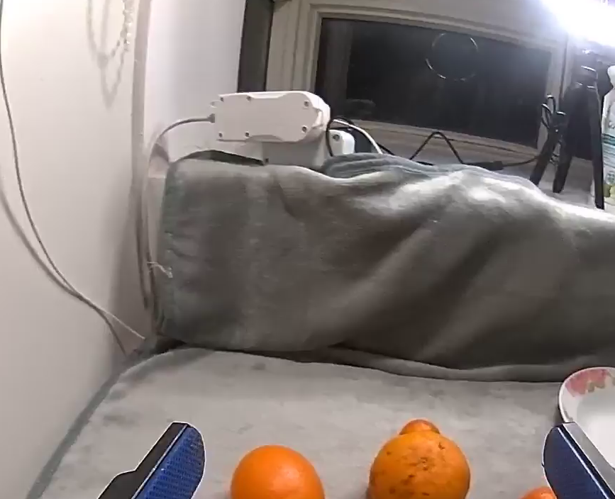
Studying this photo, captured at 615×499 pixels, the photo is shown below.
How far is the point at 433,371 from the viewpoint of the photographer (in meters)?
0.443

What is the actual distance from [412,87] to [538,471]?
3.422 ft

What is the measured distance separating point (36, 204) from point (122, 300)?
0.174m

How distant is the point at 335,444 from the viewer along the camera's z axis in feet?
1.124

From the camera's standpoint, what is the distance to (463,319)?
430 mm

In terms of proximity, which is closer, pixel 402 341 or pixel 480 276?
pixel 480 276

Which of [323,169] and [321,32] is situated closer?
[323,169]

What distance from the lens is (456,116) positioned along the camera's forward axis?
1123mm

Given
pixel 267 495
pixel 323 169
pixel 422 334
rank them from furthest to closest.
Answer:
pixel 422 334 > pixel 323 169 > pixel 267 495

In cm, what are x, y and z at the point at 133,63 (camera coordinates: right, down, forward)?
(-18.4, -19.4, 39.7)

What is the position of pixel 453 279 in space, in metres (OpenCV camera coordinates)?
(0.143, 0.028, 0.412)

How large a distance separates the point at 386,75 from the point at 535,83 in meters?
0.417

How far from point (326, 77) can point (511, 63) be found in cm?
50.8

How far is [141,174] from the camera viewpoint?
1.469 feet

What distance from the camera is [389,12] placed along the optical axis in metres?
0.998

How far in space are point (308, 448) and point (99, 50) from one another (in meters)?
0.398

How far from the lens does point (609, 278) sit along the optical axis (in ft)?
1.247

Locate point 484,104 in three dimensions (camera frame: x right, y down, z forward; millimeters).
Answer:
(472, -417, 1095)

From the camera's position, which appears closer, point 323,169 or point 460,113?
point 323,169

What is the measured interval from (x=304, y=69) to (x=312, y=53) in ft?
0.164

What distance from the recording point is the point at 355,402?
1.287 feet

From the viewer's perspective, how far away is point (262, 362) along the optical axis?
449mm

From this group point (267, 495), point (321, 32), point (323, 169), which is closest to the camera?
point (267, 495)
